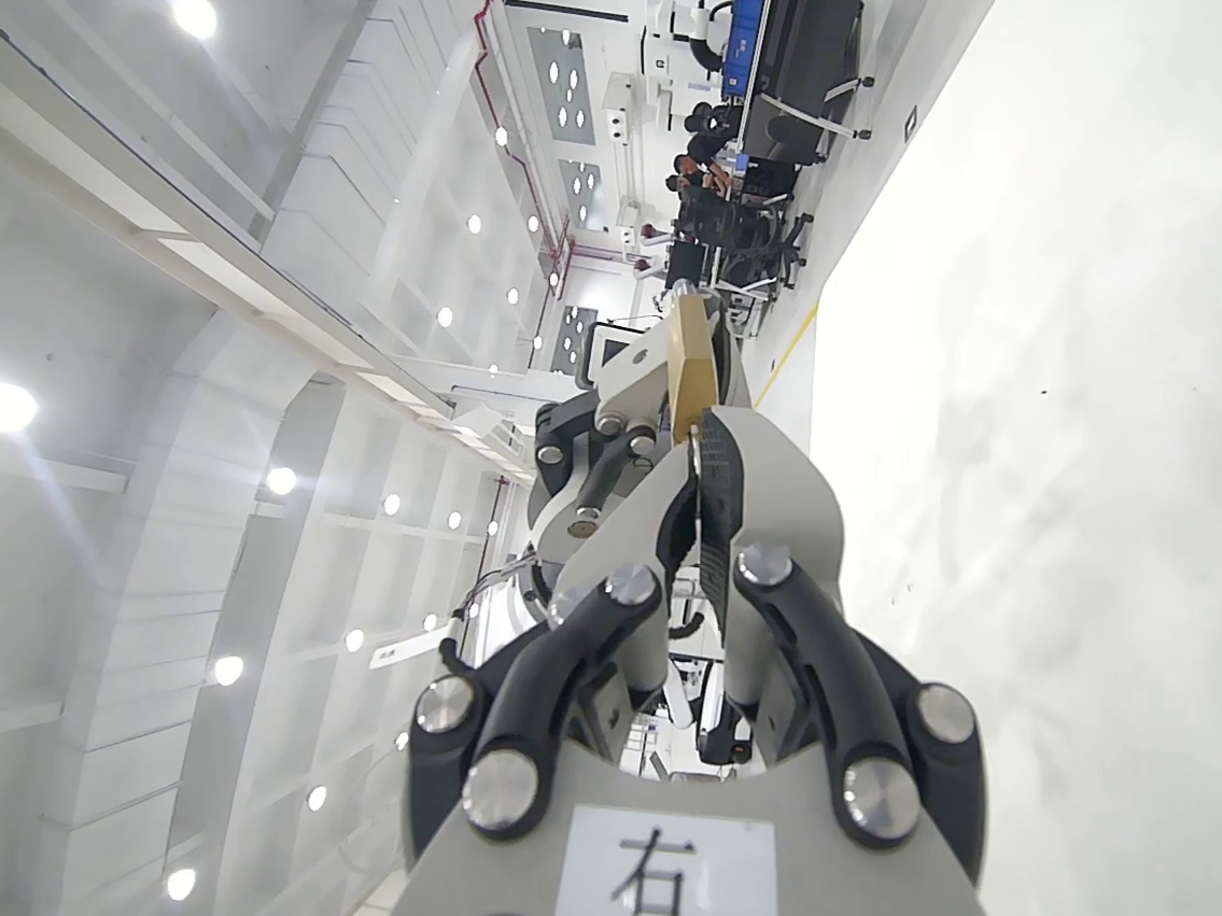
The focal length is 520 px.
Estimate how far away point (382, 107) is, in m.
3.695
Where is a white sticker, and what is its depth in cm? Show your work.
Location: (640, 875)
Endpoints: (564, 869), (776, 889)
Size in the image = √((776 - 564)² + (889 - 869)²) = 213 px
Physical size ≈ 2.2 cm
Depth = focal length · physical size / size in the image = 520 · 2.2 / 213 = 5.4 cm
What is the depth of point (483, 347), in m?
5.799
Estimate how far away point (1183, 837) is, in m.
0.133
